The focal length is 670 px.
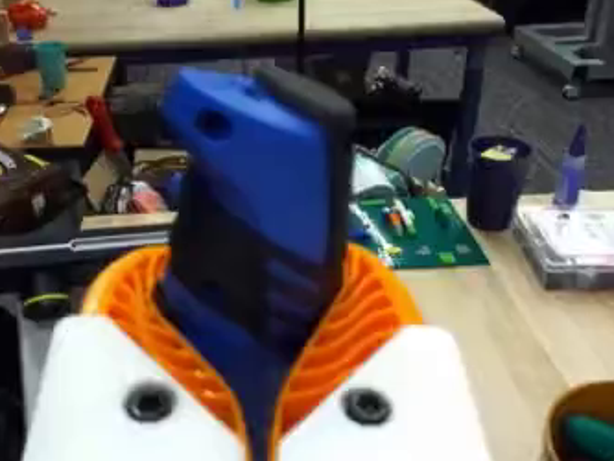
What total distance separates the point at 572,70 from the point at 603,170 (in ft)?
3.153

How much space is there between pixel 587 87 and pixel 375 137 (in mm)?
2151

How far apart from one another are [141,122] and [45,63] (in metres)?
1.168

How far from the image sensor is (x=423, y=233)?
34.27 inches

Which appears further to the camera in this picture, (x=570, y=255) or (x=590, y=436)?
(x=570, y=255)

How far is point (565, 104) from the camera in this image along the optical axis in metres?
3.837

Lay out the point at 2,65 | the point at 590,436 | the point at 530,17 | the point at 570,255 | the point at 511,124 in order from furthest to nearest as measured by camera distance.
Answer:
1. the point at 530,17
2. the point at 511,124
3. the point at 2,65
4. the point at 570,255
5. the point at 590,436

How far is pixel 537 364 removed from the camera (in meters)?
0.668

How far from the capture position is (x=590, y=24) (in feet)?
13.280

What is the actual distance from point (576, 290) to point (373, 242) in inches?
8.99

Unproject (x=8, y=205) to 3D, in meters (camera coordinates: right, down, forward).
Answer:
(-0.379, -0.032, 0.823)

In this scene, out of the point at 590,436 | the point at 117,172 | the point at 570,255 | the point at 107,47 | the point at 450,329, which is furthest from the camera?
the point at 107,47

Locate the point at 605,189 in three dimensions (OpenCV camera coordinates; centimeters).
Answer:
(124.7, -17.5, 298.4)

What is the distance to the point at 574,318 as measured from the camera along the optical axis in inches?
28.73

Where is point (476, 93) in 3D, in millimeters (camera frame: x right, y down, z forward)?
(577, -474, 2394)

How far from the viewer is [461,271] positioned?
801 millimetres

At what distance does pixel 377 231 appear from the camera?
2.805 feet

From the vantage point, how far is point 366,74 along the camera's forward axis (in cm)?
293.8

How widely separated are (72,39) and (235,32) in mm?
529

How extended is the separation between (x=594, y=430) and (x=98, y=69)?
1.631m

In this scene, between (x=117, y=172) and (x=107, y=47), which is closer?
(x=117, y=172)

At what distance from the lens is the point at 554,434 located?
490mm
